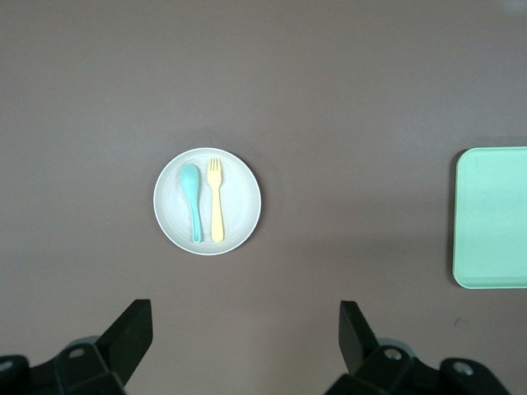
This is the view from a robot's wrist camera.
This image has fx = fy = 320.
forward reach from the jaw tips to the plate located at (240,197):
441 millimetres
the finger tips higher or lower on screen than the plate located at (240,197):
lower
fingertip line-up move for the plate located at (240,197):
38 millimetres left; 31 millimetres up
